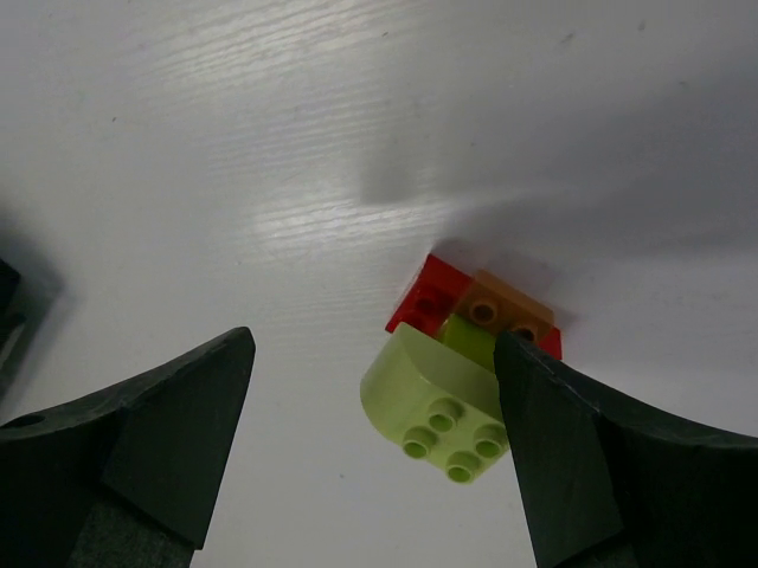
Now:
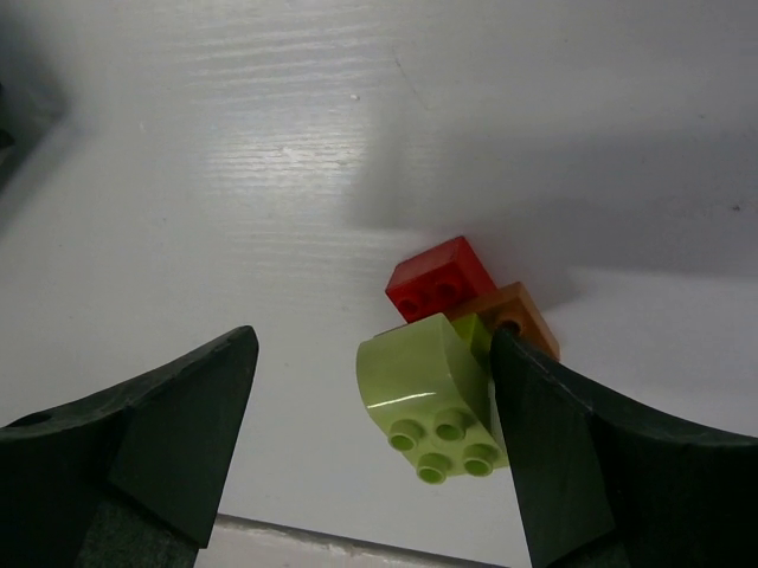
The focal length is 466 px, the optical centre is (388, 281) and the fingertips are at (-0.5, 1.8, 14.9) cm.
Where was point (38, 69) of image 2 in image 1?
[40, 263]
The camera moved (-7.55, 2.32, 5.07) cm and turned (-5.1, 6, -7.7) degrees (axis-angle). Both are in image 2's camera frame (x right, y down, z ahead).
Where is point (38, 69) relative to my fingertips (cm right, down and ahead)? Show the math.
Match in image 1: (40, 263)
Lens distortion: small
With the camera's turn undone = (40, 263) rotated by (5.1, -6, 7.7) degrees = (-39, 163)
Parallax in y = 163 - 69 = 94 px
Pixels from centre = 163 - 281 = -118 px
Depth = (focal length × move down - pixels from centre × move ahead) / parallax = (466 × 2.32 - (-118) × 5.07) / 94 = (1081.12 - (-598.26)) / 94 = 1679.38 / 94 = 17.9 cm
Right of the camera ≈ -13.6 cm
Down from the camera ≈ -8.3 cm
From the fingertips = (right, down, depth) - fingertips = (-13.6, -8.3, 17.9) - (-0.5, 1.8, 14.9) = (-13.1, -10.1, 3.0) cm
Is that point where the fingertips would close? no
